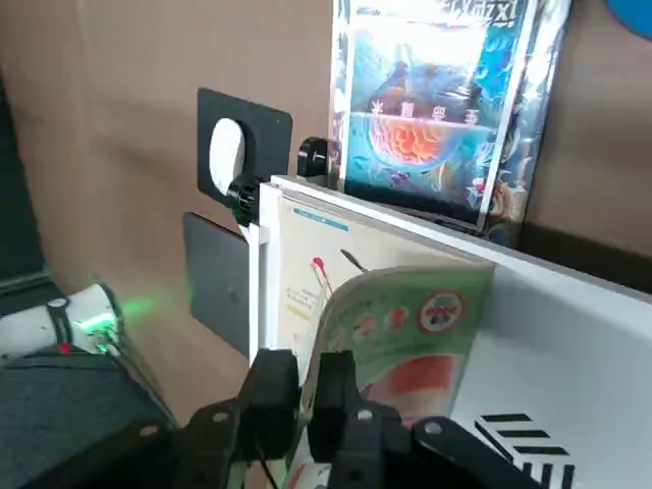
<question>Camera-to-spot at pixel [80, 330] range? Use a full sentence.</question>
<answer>Measured from the camera, the spot at pixel [80, 330] is 1043 millimetres away.</answer>
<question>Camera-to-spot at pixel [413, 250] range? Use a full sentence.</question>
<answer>Measured from the camera, the spot at pixel [413, 250] is 251 millimetres away.</answer>
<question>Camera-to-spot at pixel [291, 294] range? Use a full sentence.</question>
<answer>Measured from the camera, the spot at pixel [291, 294] is 347 millimetres away.</answer>
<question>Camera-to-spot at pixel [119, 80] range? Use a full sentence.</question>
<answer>Measured from the camera, the spot at pixel [119, 80] is 750 millimetres away.</answer>
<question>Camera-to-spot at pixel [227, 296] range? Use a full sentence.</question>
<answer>Measured from the camera, the spot at pixel [227, 296] is 653 millimetres away.</answer>
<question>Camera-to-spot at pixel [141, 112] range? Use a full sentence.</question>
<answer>Measured from the camera, the spot at pixel [141, 112] is 721 millimetres away.</answer>
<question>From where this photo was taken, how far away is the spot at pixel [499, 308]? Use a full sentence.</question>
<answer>The range from the camera to the spot at pixel [499, 308] is 235 millimetres.</answer>
